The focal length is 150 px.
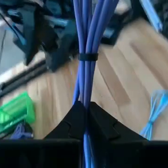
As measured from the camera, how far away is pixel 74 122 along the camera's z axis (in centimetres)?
7.2

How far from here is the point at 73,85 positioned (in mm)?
560

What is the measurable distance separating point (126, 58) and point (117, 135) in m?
0.490

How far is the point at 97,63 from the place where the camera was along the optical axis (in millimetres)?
570

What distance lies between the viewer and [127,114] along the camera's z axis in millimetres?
415

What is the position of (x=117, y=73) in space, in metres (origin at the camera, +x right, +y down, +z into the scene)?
(0.106, -0.033, 0.503)

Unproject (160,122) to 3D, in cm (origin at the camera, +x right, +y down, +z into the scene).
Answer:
(18.2, 9.1, 37.1)

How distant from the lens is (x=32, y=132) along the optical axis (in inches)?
20.27

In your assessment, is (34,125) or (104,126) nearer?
(104,126)

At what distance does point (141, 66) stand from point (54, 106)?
0.324 m

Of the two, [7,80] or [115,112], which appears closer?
[115,112]

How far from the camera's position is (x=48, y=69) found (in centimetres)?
67.9

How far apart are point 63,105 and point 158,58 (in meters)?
0.338

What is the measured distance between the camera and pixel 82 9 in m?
0.087

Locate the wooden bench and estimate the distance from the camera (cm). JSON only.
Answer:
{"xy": [118, 79], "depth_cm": 48.9}

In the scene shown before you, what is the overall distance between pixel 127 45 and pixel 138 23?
0.118 meters

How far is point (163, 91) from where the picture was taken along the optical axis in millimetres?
406
